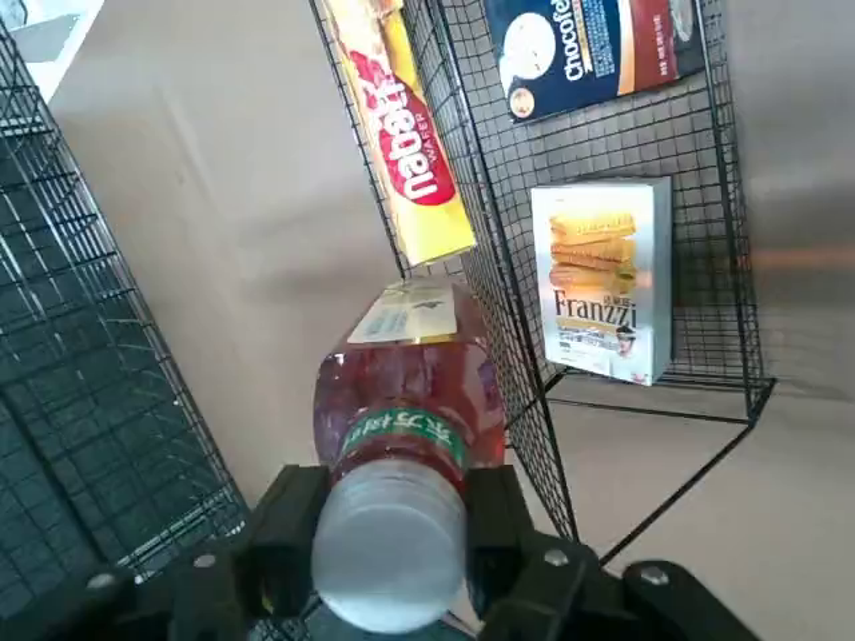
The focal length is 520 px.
From the image, the width of the Franzzi box at (600, 277) is estimated at 4 in.
The z-distance from the camera to the yellow wafer pack at (397, 122) is 10 in.
Comparing the dark biscuit box at (589, 46) and the Franzzi box at (600, 277), the smaller distance from the camera belongs to the dark biscuit box.
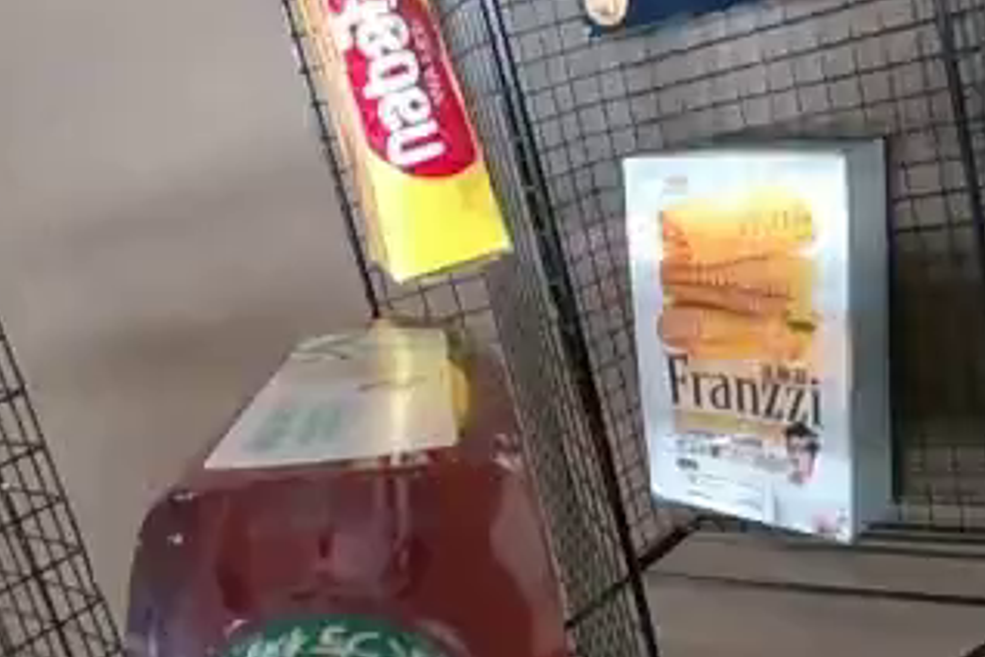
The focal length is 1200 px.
The z-distance from the camera to the Franzzi box at (760, 333) is 19 in.
